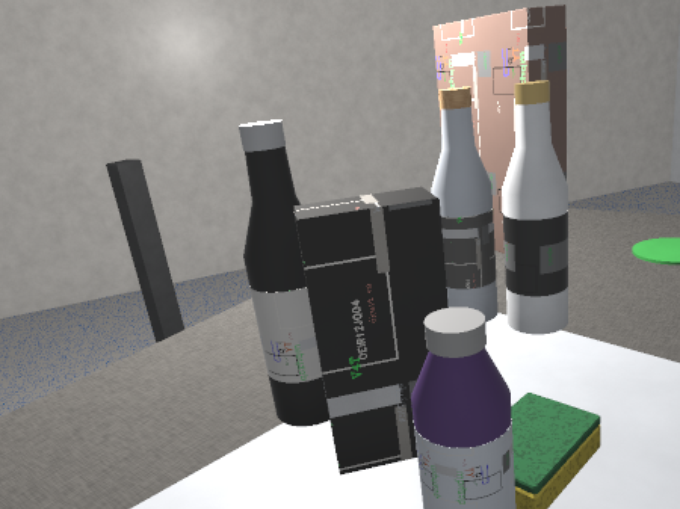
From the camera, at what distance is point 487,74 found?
72.8 centimetres

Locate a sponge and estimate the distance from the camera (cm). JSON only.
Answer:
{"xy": [549, 449], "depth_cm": 34.8}

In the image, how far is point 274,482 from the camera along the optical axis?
15.81 inches

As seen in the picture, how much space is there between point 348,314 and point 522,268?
238 millimetres

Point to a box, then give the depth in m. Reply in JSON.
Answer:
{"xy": [372, 314], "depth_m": 0.365}

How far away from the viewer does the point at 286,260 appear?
1.374 feet

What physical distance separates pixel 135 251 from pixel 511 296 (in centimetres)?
142.5

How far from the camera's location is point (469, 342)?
269mm

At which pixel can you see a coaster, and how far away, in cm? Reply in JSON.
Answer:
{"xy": [673, 251], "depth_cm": 69.1}

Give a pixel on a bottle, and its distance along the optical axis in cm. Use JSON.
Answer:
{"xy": [464, 447], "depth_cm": 27.4}

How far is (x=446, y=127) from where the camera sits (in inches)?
21.58

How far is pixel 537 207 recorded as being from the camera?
508 mm

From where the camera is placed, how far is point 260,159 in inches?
16.25

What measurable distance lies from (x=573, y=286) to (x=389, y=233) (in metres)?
0.381

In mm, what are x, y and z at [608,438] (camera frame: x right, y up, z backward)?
(187, -128, -386)

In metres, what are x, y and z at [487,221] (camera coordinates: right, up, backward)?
(0.144, 0.033, -0.561)

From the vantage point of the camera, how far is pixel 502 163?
2.426 ft

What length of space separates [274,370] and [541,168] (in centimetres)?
28.7
